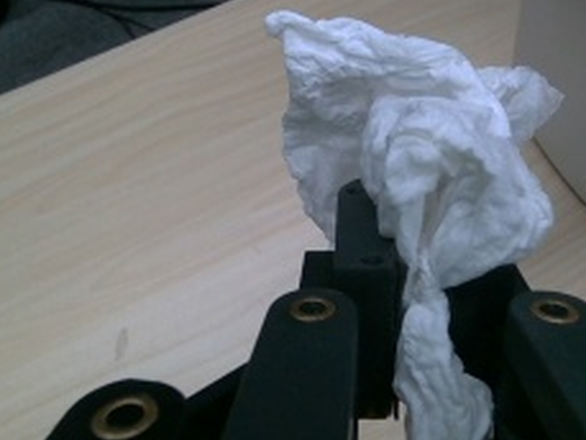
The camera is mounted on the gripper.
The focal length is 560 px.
1. Depth estimate for the tissue at (426, 165), please.
[1] 4.9 centimetres
[2] 25.2 centimetres
[3] 14.6 centimetres
[4] 8.5 centimetres
4
2. From where this photo was taken, how far away is point (29, 118)?
[1] 39.9 centimetres
[2] 26.4 centimetres
1
3. Checking: how far is point (49, 423) from my camera right now?
[1] 53.2 centimetres
[2] 28.8 centimetres
[3] 15.5 centimetres
2
4. How far is point (346, 134) from me, looking through this camera?
[1] 6.3 centimetres
[2] 11.2 centimetres
2
5. How far is point (579, 431) from me, looking through this camera?
[1] 15.7 centimetres
[2] 9.1 centimetres
[3] 3.1 centimetres
[4] 5.3 centimetres
4
